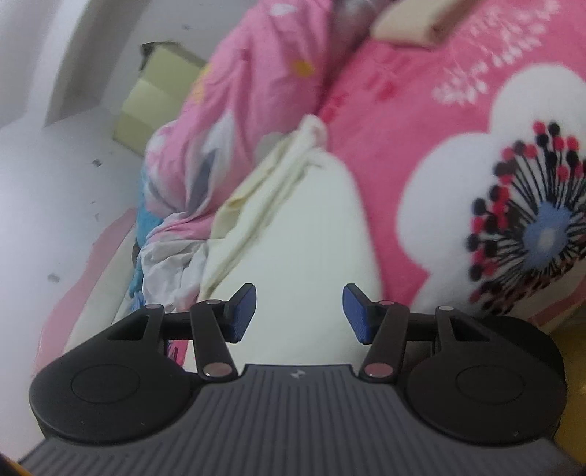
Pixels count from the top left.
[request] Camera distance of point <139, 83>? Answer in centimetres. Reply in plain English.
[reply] Looking through the camera, point <139, 83> is about 195.6 cm away.
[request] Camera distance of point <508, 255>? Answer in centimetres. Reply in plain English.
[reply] Looking through the camera, point <508, 255> is about 13.5 cm away.
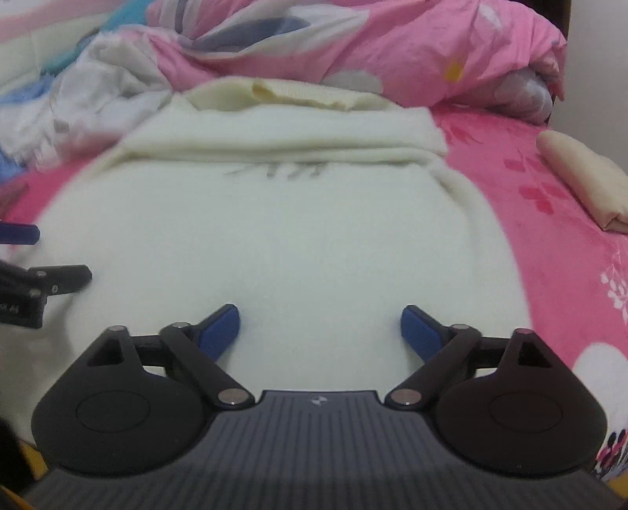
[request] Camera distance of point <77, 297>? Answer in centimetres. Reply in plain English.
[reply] Looking through the camera, point <77, 297> is about 14.7 cm away.
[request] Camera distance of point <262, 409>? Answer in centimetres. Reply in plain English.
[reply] Looking through the camera, point <262, 409> is about 5.3 cm away.
